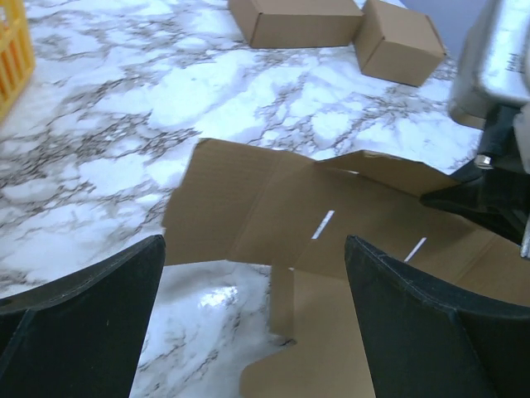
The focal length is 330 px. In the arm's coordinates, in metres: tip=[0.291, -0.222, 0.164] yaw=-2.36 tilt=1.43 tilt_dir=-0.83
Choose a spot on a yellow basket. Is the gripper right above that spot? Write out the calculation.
Yellow basket: pixel (17, 58)
Spot straight below the gripper: (210, 315)
Gap right in the image ≈ -0.196 m
Gap up in the image ≈ 0.197 m
Image right, in the arm's axes = (cos(yaw), sin(yaw)) = (cos(-2.36), sin(-2.36)) = (-0.710, -0.704)
Image up, in the arm's axes = (-sin(yaw), cos(yaw)) = (0.704, -0.710)
Move = gap right * image right + gap up * image up = -0.196 * (-0.710, -0.704) + 0.197 * (0.704, -0.710) = (0.278, -0.002) m
Goal = tip + move = (0.291, -0.222) + (0.278, -0.002) = (0.569, -0.224) m
Length of the move = sqrt(0.278^2 + (-0.002)^2) = 0.278 m
Lined up (within 0.02 m)? 0.278 >= 0.02, so no
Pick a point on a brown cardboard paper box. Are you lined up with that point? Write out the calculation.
Brown cardboard paper box: pixel (254, 205)
Spot straight below the gripper: (210, 315)
Gap right in the image ≈ 0.014 m
Gap up in the image ≈ 0.057 m
Image right, in the arm's axes = (cos(yaw), sin(yaw)) = (cos(-2.36), sin(-2.36)) = (-0.710, -0.704)
Image up, in the arm's axes = (-sin(yaw), cos(yaw)) = (0.704, -0.710)
Move = gap right * image right + gap up * image up = 0.014 * (-0.710, -0.704) + 0.057 * (0.704, -0.710) = (0.030, -0.050) m
Goal = tip + move = (0.291, -0.222) + (0.030, -0.050) = (0.321, -0.272) m
Length of the move = sqrt(0.030^2 + (-0.050)^2) = 0.058 m
Lined up (within 0.02 m)? 0.058 >= 0.02, so no
